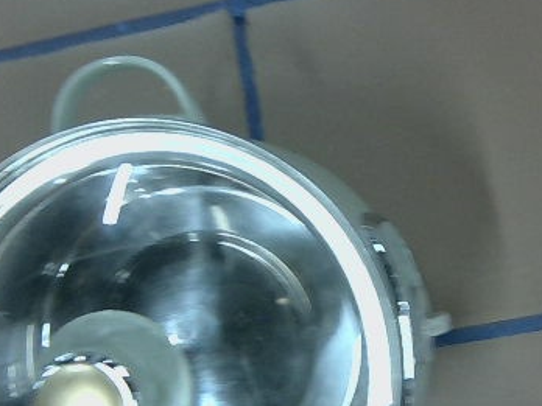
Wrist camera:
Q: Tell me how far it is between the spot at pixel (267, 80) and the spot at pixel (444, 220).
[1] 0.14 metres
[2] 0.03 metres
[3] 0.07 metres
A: 1
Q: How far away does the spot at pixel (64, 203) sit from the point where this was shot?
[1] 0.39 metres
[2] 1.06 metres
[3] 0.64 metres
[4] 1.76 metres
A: 1
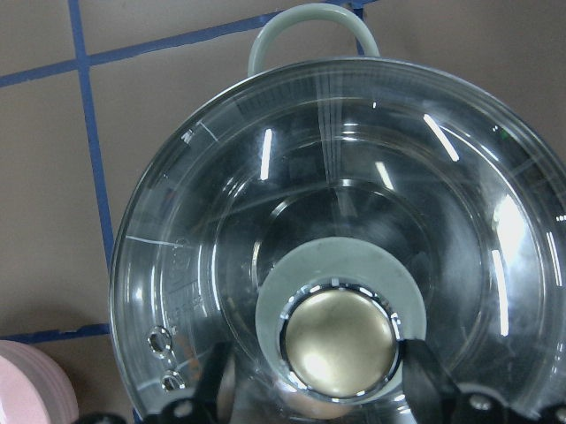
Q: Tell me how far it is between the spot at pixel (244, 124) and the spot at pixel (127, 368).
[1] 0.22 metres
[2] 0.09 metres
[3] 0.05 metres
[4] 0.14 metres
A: 4
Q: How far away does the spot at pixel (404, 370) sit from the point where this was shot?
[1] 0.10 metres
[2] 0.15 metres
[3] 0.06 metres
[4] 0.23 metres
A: 2
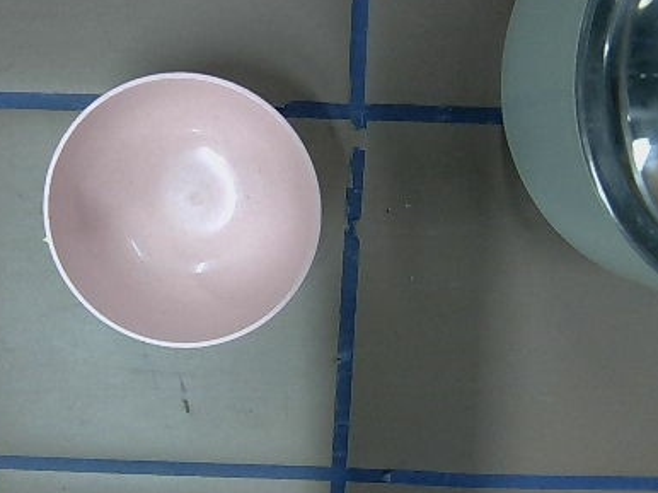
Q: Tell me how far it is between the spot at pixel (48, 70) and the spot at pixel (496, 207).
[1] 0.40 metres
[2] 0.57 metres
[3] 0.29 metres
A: 3
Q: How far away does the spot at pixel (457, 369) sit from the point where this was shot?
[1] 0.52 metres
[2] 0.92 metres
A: 1
